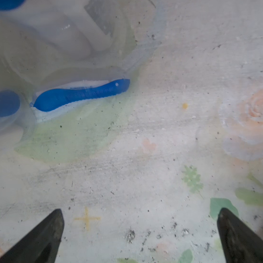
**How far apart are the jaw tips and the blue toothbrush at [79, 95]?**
130 millimeters

